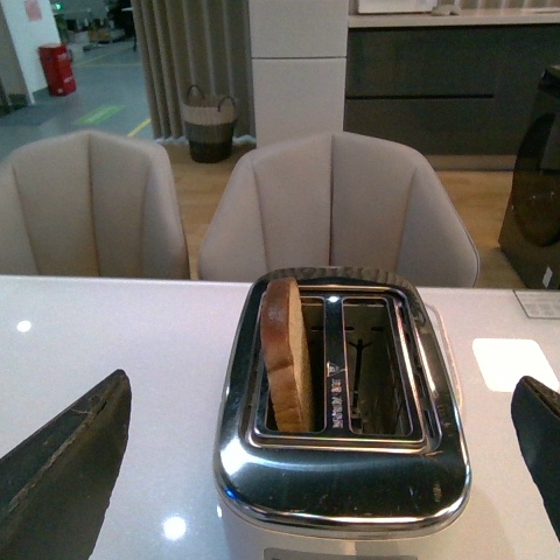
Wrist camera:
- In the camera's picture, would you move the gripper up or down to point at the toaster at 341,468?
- Down.
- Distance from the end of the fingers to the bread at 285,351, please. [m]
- 0.19 metres.
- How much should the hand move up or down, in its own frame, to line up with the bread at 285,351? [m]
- Down: 0.11 metres.
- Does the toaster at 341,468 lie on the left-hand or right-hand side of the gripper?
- Right.
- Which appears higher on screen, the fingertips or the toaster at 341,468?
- The fingertips.
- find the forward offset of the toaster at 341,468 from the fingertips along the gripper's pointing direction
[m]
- 0.09 metres.
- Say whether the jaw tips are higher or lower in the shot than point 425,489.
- Higher.
